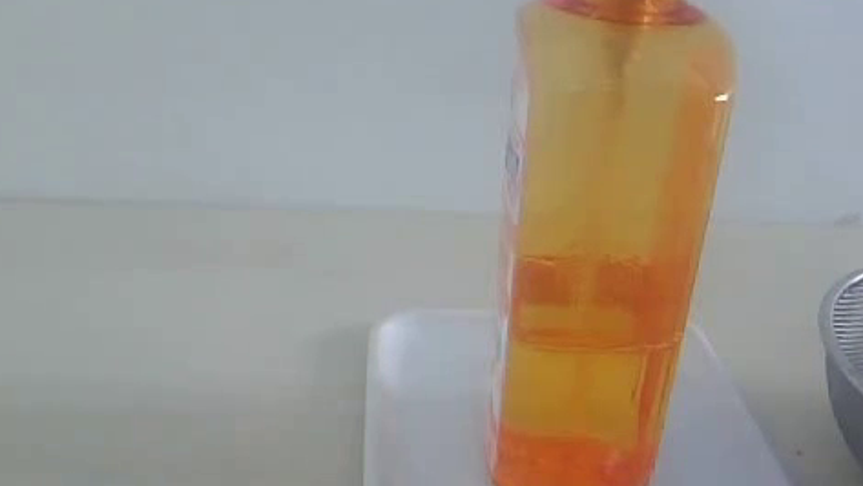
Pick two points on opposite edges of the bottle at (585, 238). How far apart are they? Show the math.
Actual size ~ 7.5 cm
Endpoints: (502, 231), (699, 249)
Size in pixels = sqrt((699 - 502)**2 + (249 - 231)**2) = 198 px
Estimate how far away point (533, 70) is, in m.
0.306
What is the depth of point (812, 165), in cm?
68.1
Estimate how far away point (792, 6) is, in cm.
61.0
